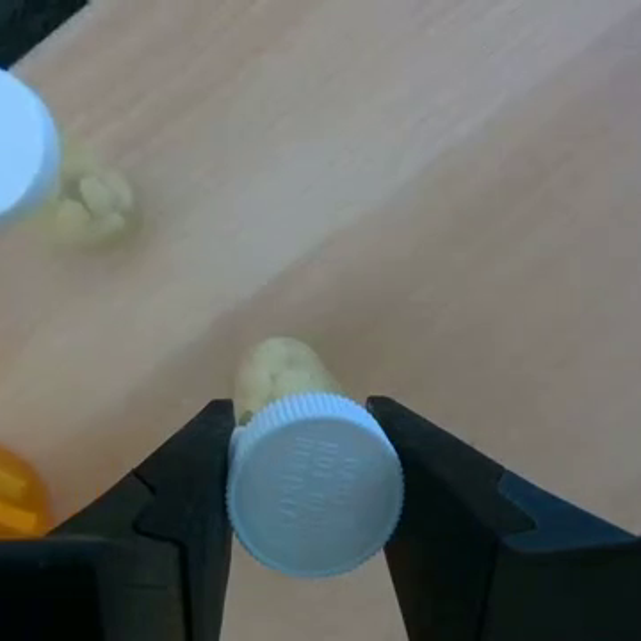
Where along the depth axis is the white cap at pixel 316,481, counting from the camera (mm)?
80 mm
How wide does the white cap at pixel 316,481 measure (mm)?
24 mm
